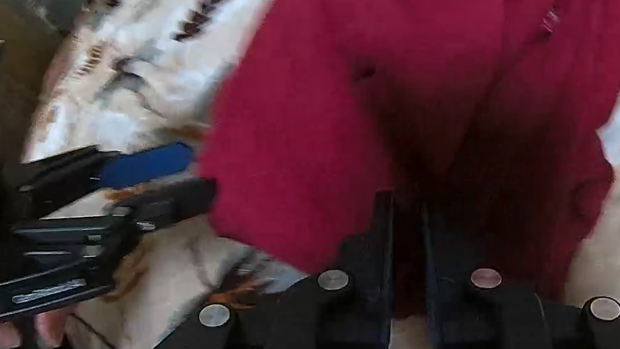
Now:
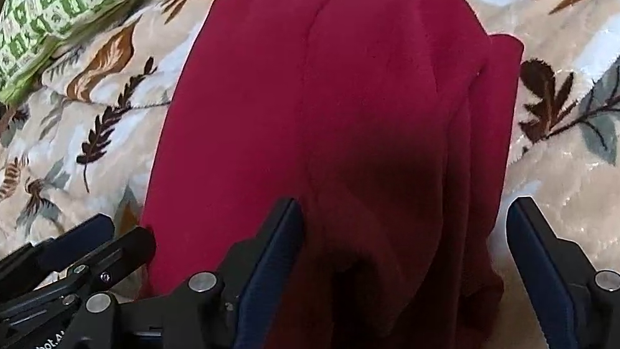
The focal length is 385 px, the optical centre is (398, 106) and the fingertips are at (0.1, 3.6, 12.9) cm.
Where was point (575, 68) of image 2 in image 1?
out of view
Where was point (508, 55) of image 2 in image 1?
out of view
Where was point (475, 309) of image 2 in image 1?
[579, 200]
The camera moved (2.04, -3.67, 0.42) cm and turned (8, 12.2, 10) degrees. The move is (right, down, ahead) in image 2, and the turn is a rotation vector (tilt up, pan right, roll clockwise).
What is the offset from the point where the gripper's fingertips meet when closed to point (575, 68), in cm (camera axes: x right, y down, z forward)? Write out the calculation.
In image 1: out of view, so can't triangulate
Estimated depth ≈ 18.7 cm
Right of the camera ≈ 9.3 cm
Down from the camera ≈ -2.0 cm
From the fingertips = (right, down, depth) − fingertips = (9.3, -2.0, 18.7) − (0.1, 3.6, 12.9) = (9.2, -5.6, 5.8) cm
Between the fingers? no
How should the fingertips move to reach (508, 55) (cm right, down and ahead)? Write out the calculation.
In image 1: out of view, so can't triangulate
Estimated depth ≈ 19.2 cm
Right of the camera ≈ 5.7 cm
Down from the camera ≈ -2.6 cm
From the fingertips = (right, down, depth) − fingertips = (5.7, -2.6, 19.2) − (0.1, 3.6, 12.9) = (5.6, -6.2, 6.3) cm
Between the fingers? no
